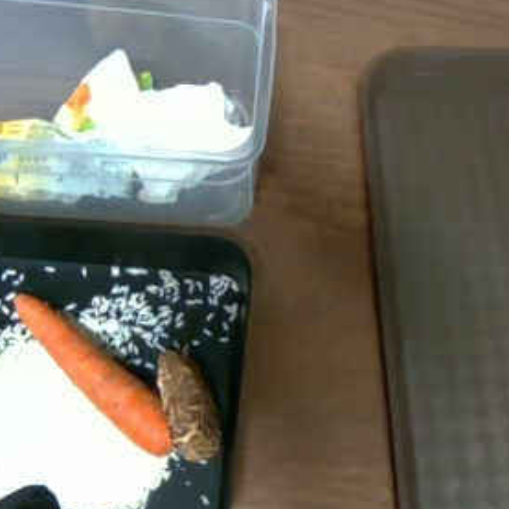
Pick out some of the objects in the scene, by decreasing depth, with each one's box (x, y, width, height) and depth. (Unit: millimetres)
- crumpled white wrapper: [53, 50, 199, 154]; 393 mm
- orange carrot: [15, 294, 158, 162]; 339 mm
- brown mushroom: [158, 351, 64, 110]; 334 mm

